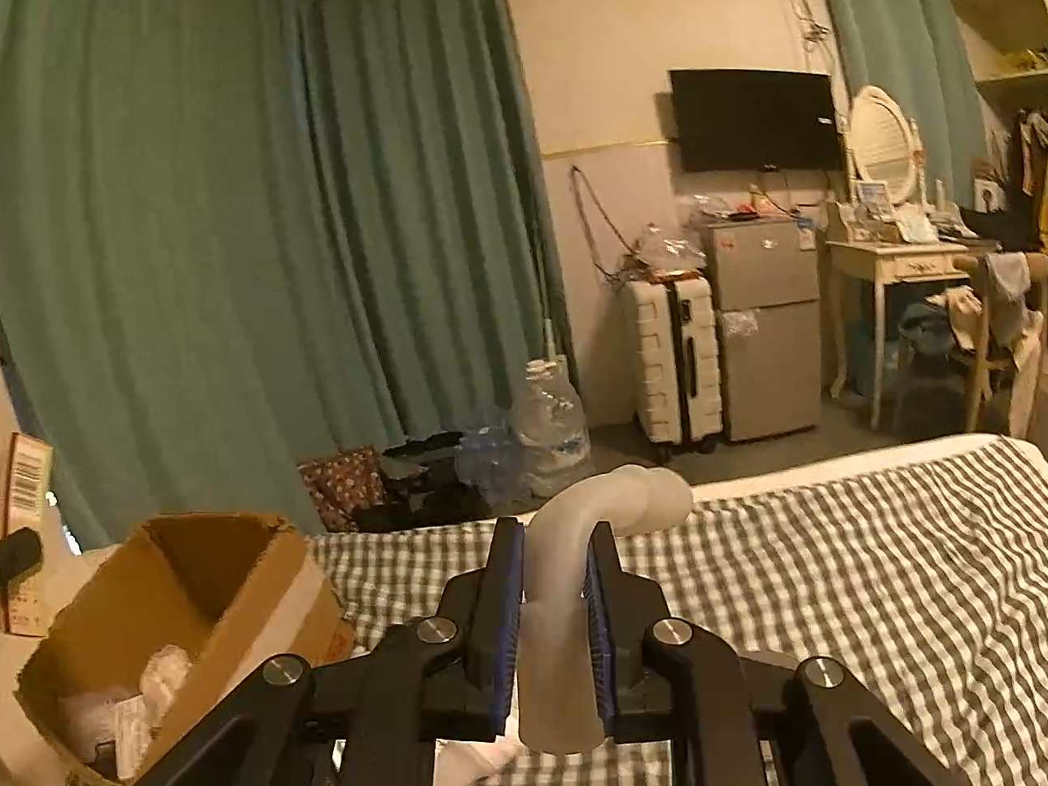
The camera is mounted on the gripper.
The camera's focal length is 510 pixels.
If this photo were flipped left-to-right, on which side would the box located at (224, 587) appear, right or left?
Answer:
right
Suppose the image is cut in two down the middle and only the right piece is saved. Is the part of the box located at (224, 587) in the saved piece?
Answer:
no
